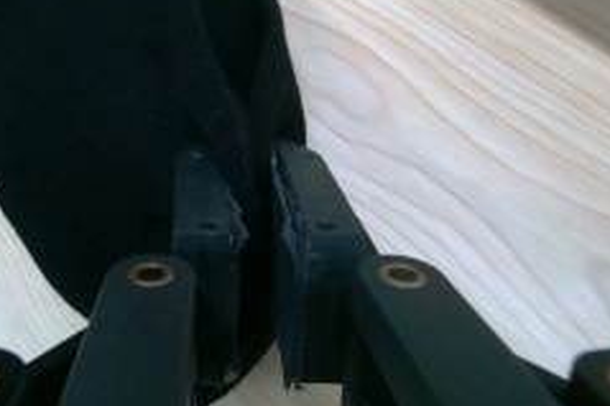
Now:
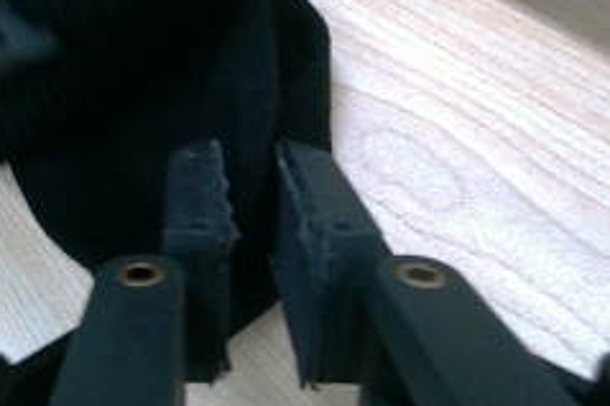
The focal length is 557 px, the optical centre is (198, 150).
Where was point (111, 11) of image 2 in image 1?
moved
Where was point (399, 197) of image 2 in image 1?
[328, 108]
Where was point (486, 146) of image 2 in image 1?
[406, 65]
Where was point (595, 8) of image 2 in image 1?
out of view
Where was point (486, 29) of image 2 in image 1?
out of view
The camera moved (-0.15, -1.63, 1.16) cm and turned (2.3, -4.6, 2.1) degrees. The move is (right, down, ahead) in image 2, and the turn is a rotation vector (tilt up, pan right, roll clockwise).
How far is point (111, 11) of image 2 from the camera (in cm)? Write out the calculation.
Match in image 1: it moved, so can't triangulate
Estimated depth ≈ 10.4 cm
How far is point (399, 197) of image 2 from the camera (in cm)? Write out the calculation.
Match in image 1: (328, 108)
Lens distortion: small
Without the rotation = (328, 108) rotated by (-2.3, 4.6, -2.1) degrees = (375, 124)
Parallax in y = 124 − 197 = -73 px
Pixels from centre = 124 − 150 = -26 px
Depth = (focal length × move down − pixels from centre × move ahead) / parallax = (557 × (-1.63) − (-26) × 1.16) / (-73) = (-907.91 − (-30.16)) / (-73) = -877.75 / (-73) = 12.0 cm
